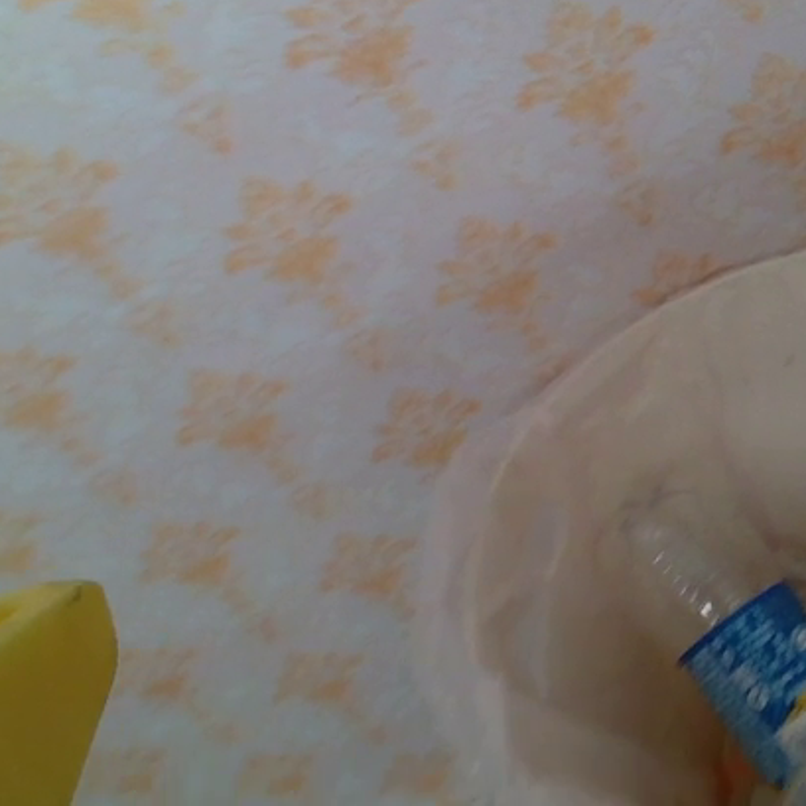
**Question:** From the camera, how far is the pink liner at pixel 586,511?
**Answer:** 13.3 inches

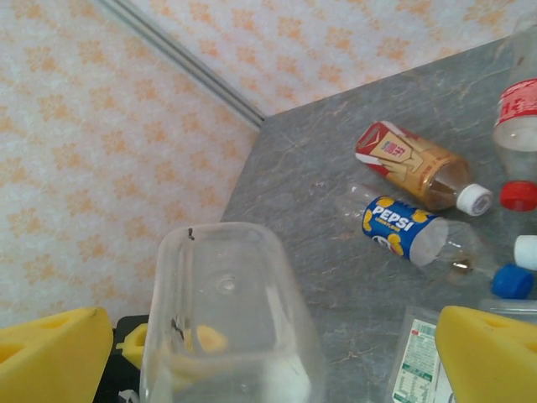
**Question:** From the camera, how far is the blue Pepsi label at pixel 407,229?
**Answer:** 13.8 inches

